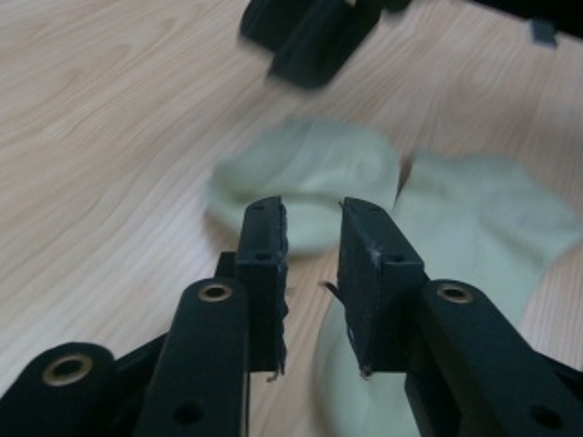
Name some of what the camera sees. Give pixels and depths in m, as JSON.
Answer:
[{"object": "smaller sock", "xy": [308, 173], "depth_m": 0.216}, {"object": "larger sock", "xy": [470, 228], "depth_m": 0.208}]

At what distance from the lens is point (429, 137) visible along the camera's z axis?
0.846ft

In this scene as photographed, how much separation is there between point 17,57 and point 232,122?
157mm

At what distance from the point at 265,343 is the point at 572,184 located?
0.248m

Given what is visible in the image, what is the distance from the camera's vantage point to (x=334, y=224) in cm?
20.2

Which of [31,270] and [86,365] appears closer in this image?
[86,365]

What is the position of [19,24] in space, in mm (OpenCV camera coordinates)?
(-201, -143, 281)

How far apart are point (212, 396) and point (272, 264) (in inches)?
1.20

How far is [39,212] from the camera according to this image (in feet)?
0.610

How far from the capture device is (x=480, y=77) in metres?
0.311

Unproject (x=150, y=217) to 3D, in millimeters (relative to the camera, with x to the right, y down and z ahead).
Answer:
(-70, 0, 192)

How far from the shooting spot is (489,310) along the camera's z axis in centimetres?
7.0

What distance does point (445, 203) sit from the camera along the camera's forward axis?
0.711 feet

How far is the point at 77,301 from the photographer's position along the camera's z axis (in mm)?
162

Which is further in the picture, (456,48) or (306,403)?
(456,48)

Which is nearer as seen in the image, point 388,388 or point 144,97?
point 388,388

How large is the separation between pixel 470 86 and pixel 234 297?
295 mm

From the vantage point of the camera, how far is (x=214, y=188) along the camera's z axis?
206 millimetres
